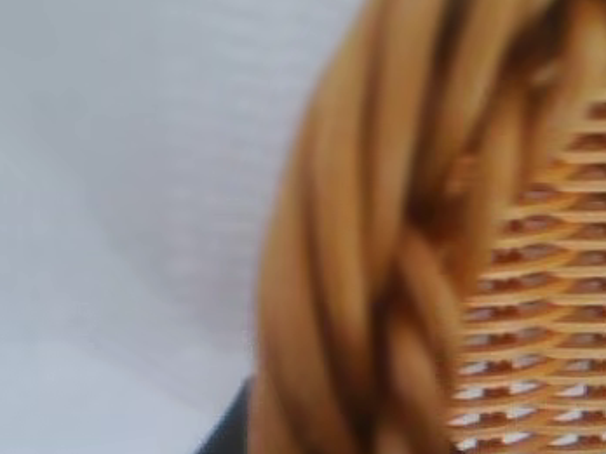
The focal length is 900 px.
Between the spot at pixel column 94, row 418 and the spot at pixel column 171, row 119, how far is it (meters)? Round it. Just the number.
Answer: 0.07
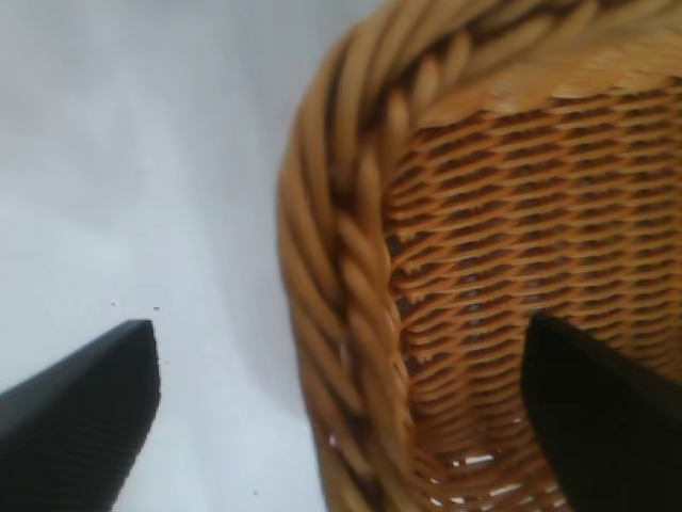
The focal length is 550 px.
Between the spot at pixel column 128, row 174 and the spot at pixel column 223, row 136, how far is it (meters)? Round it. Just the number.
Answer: 0.03
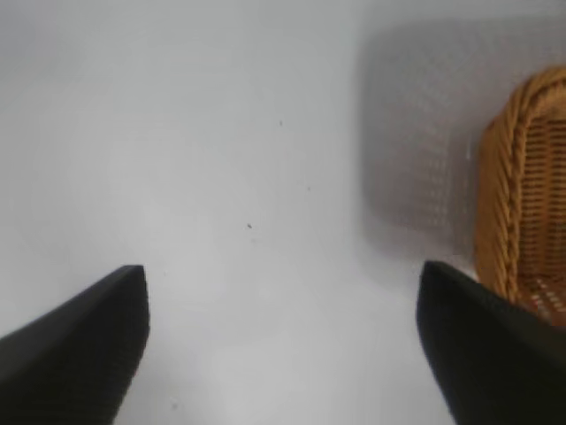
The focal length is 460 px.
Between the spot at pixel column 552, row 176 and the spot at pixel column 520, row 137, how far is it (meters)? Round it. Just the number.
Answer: 0.09
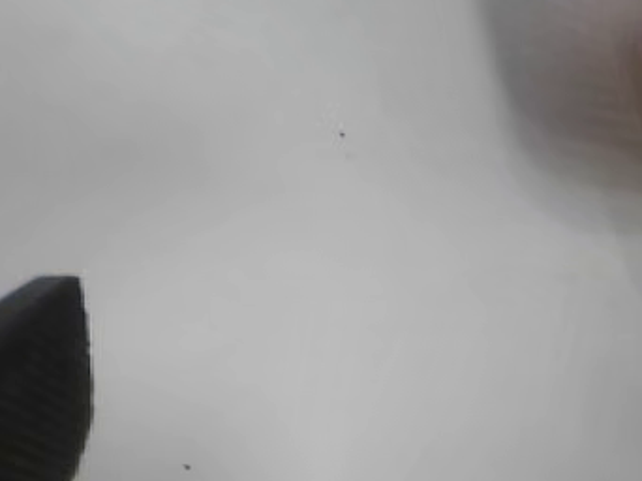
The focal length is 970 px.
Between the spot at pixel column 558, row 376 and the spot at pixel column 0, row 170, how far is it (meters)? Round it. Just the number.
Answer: 0.25
